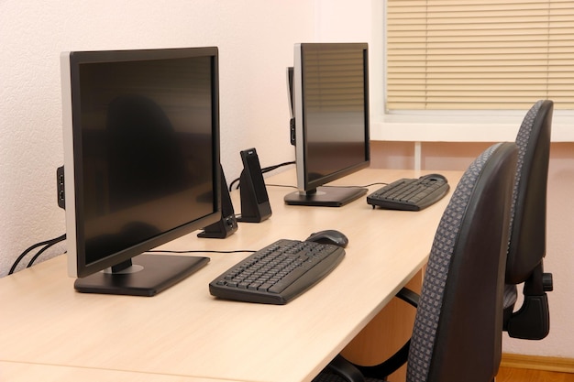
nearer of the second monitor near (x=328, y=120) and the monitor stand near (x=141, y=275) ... monitor stand
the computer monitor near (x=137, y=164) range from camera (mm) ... 2330
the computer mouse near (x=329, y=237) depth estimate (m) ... 2.631
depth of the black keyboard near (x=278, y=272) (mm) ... 2375
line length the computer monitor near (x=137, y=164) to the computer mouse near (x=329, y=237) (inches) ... 19.1
